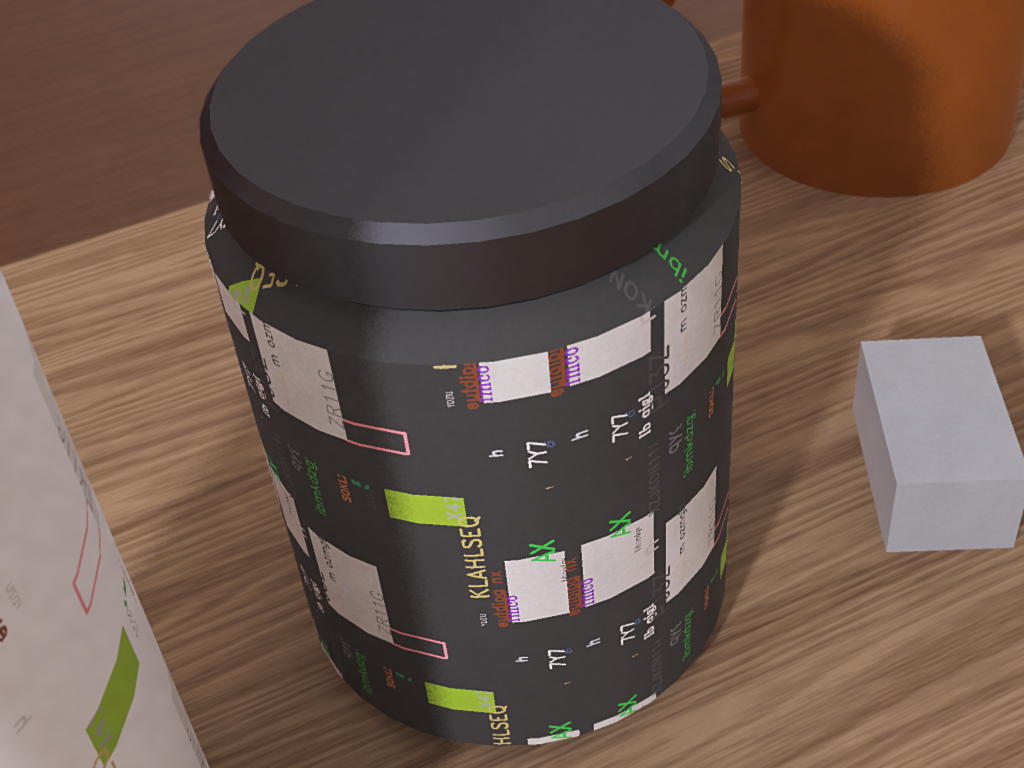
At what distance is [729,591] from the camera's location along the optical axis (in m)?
0.28

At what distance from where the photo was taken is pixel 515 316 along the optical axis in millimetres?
189

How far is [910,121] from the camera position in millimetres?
360

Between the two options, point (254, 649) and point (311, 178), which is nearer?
point (311, 178)

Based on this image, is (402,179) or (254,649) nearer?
(402,179)

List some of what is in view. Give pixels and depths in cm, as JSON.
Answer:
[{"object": "block", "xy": [938, 445], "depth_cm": 27.9}]

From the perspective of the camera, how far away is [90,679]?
0.495 ft

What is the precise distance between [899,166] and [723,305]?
0.585ft

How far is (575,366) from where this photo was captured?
0.19 m

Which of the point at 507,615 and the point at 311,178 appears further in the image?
the point at 507,615

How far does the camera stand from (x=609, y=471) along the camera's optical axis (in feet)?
0.69

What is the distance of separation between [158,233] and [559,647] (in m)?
0.21

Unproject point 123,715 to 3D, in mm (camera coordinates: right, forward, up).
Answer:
(-45, 160, -38)

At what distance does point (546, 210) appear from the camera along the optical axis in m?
0.18

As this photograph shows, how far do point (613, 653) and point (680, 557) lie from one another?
21 mm

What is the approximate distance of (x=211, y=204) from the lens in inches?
8.69

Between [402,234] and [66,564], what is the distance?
62mm

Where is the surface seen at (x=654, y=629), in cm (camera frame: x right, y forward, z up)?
(2.5, 24.4, -4.3)
